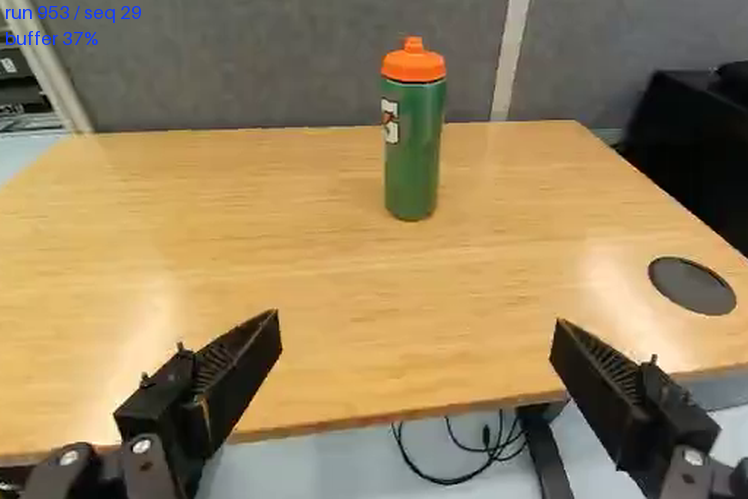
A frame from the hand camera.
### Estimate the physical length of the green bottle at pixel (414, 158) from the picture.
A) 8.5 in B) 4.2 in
A)

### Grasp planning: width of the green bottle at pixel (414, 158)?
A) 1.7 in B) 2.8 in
B)

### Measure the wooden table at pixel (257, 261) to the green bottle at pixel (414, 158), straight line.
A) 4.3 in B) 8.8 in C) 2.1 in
B)

